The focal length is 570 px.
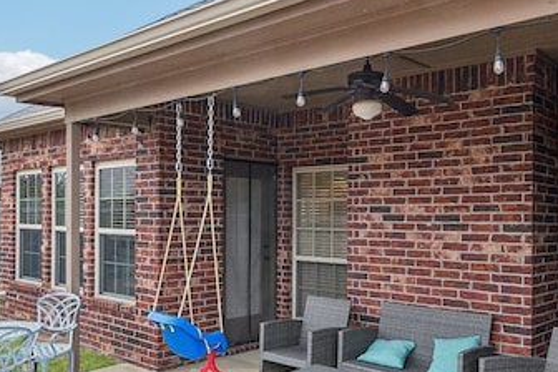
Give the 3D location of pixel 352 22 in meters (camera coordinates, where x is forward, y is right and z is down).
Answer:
(3.19, 0.42, -0.91)

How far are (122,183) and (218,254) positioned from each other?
1.40m

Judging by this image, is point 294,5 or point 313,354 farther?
point 313,354

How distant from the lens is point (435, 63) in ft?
15.0

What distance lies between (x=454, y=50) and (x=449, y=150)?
850 millimetres

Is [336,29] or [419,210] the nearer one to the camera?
[336,29]

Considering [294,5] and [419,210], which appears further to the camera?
[419,210]

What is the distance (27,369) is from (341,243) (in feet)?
10.7

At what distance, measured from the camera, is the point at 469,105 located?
4549 millimetres

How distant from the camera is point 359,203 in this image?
17.4ft

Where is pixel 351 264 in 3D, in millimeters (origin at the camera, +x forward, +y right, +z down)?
(5308, 686, 744)

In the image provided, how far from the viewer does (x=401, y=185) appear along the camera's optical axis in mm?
4967

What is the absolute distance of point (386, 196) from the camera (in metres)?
5.08

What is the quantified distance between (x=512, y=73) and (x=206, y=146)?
3.18 metres

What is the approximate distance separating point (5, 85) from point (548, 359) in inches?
198

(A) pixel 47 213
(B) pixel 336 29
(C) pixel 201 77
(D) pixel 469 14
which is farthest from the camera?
(A) pixel 47 213

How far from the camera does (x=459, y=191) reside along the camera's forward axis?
4574 millimetres

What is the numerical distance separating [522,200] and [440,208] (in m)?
0.69

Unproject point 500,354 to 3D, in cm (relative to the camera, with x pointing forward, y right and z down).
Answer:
(415, 167, 127)

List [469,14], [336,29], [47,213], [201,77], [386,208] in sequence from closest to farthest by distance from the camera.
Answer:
[469,14] < [336,29] < [201,77] < [386,208] < [47,213]

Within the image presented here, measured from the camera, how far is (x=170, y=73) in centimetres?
440

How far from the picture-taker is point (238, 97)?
595cm

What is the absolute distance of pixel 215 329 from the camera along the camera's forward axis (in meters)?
6.17
